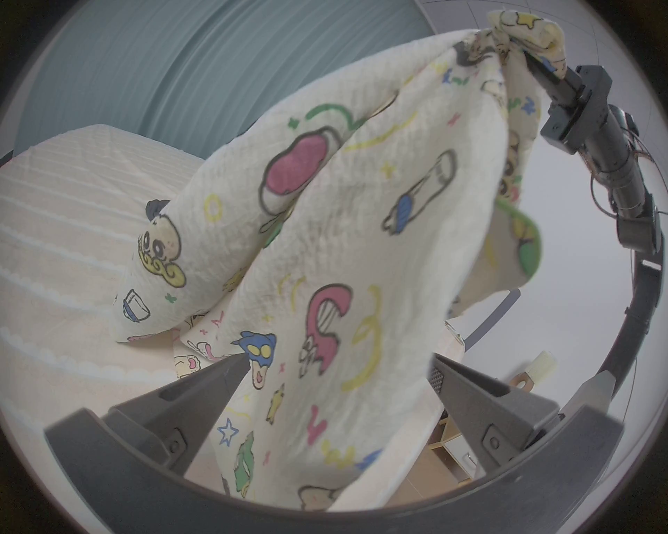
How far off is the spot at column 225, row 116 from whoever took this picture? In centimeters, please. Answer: ~91 centimeters
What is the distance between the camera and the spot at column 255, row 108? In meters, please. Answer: ~0.97 meters
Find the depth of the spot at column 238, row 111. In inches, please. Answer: ~37 inches
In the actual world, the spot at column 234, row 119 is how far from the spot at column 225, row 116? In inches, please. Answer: ~3 inches
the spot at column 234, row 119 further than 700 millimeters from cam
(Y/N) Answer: Y
